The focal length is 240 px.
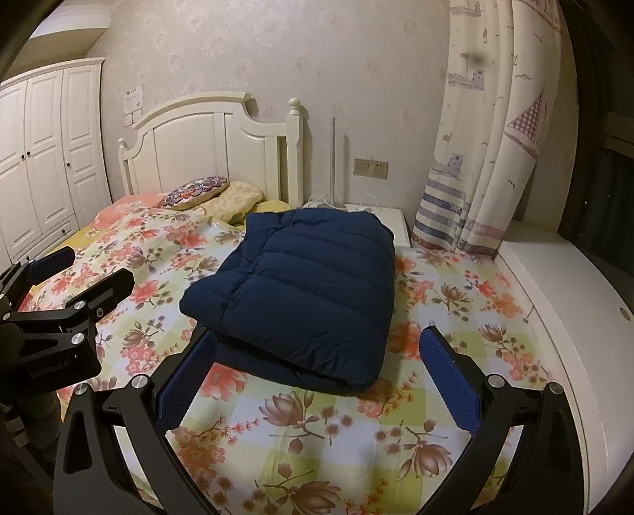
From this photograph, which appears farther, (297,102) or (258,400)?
(297,102)

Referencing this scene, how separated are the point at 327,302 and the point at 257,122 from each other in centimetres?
120.4

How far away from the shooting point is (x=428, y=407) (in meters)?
0.231

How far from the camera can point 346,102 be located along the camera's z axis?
1.006 metres

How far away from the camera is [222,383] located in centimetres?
26.0

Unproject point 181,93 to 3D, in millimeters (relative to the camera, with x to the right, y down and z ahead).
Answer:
(-885, -1084, 1086)

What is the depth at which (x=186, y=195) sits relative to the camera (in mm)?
1023

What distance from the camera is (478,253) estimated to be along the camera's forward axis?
1.703ft

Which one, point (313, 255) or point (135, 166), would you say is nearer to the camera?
point (313, 255)

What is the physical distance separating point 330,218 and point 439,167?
705mm

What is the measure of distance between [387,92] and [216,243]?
1.041 metres

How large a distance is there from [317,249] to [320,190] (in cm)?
104.2

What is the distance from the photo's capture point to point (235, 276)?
0.278 m

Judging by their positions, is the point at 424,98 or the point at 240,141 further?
the point at 240,141

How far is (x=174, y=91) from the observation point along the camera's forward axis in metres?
1.082

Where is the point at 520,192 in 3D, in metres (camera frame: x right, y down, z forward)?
(0.446, -0.153, 0.383)

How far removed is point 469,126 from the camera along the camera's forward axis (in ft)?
2.186

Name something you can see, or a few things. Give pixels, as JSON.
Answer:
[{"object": "white wardrobe", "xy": [44, 159]}]
